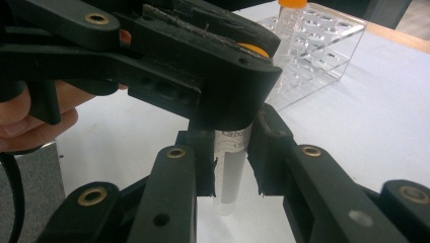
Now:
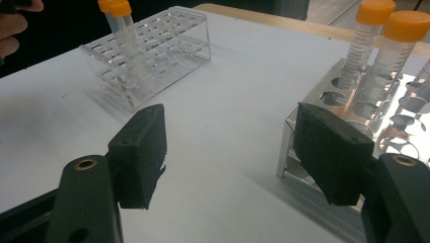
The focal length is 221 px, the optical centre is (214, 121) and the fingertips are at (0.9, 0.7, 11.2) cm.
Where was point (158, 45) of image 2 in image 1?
[306, 53]
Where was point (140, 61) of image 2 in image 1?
[282, 68]
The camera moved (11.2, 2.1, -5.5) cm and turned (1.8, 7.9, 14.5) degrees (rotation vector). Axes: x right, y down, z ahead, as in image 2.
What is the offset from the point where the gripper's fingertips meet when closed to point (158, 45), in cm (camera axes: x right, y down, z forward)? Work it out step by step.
Same point in image 1: (306, 53)
Lens distortion: small
With the camera's turn undone = (306, 53) rotated by (-1.8, -7.9, -14.5) degrees = (254, 47)
Shift in x = 254 − 158 = 96 px
Pixels from centre = 254 − 214 = 40 px
Depth = (focal length × move right − pixels from centre × move ahead) / shift = (221 × 11.2 − 40 × (-5.5)) / 96 = (2475.2 − (-220)) / 96 = 2695.2 / 96 = 28.1 cm
Right of the camera = (x − centre x) × depth / focal length = (158 − 214) × 28.1 / 221 = -7.1 cm
Down from the camera = (y − centre y) × depth / focal length = (45 − 121) × 28.1 / 221 = -9.7 cm
Offset = (right, down, depth) − fingertips = (-7.1, -9.7, 28.1) − (0.9, 0.7, 11.2) = (-8.0, -10.4, 16.9) cm
Between the fingers? no
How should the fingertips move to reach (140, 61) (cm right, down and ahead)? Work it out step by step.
Same point in image 1: (282, 68)
Lens distortion: small
With the camera's turn undone = (282, 68) rotated by (-1.8, -7.9, -14.5) degrees = (236, 66)
Shift in x = 236 − 140 = 96 px
Pixels from centre = 236 − 214 = 22 px
Depth = (focal length × move right − pixels from centre × move ahead) / shift = (221 × 11.2 − 22 × (-5.5)) / 96 = (2475.2 − (-121)) / 96 = 2596.2 / 96 = 27.0 cm
Right of the camera = (x − centre x) × depth / focal length = (140 − 214) × 27.0 / 221 = -9.0 cm
Down from the camera = (y − centre y) × depth / focal length = (61 − 121) × 27.0 / 221 = -7.3 cm
Offset = (right, down, depth) − fingertips = (-9.0, -7.3, 27.0) − (0.9, 0.7, 11.2) = (-9.9, -8.0, 15.8) cm
Between the fingers? no
